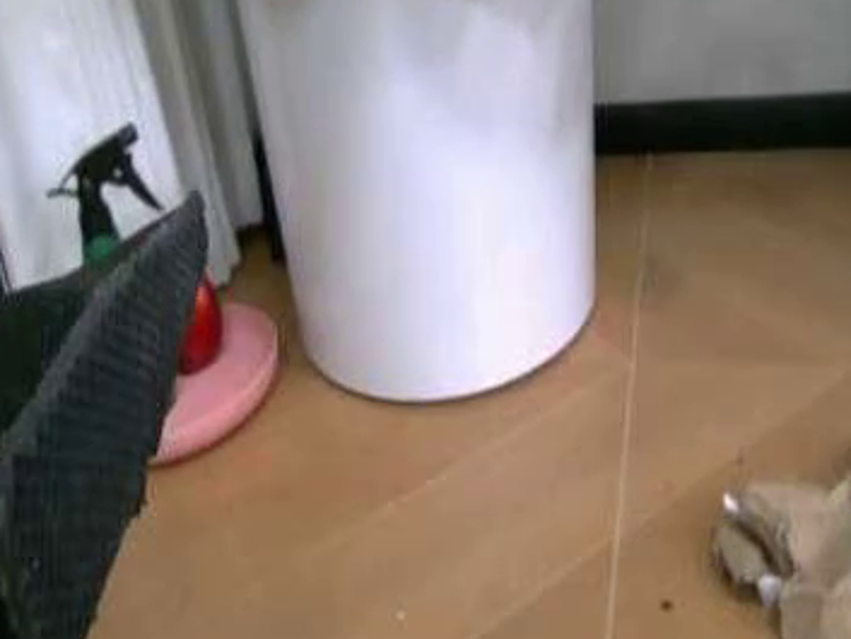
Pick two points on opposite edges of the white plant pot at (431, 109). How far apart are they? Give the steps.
Physical span ≈ 33.0 cm
Endpoints: (262, 117), (592, 102)
Span in pixels = √((592 - 262)² + (117 - 102)²) = 330 px
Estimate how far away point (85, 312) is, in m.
0.089
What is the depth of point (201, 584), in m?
0.650
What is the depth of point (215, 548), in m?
0.680
